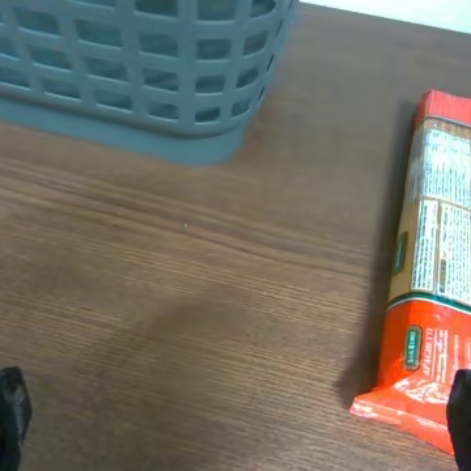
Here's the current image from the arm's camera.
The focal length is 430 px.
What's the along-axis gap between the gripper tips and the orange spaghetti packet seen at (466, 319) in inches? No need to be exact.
4 inches
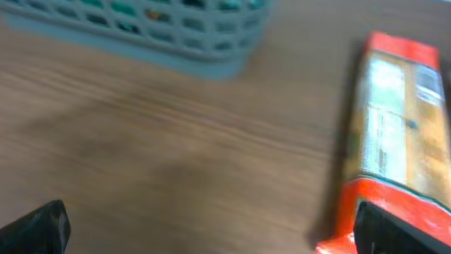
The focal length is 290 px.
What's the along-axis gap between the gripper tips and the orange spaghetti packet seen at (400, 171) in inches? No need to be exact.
4 inches
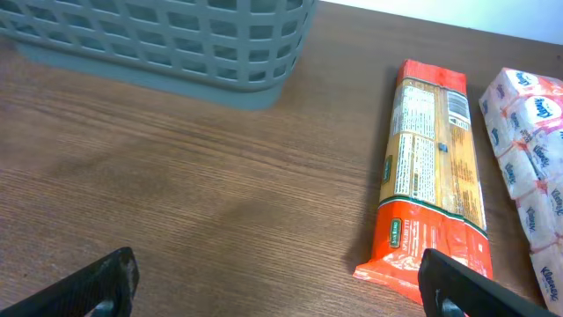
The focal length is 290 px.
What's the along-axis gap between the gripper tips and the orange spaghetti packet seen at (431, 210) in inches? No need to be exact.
4 inches
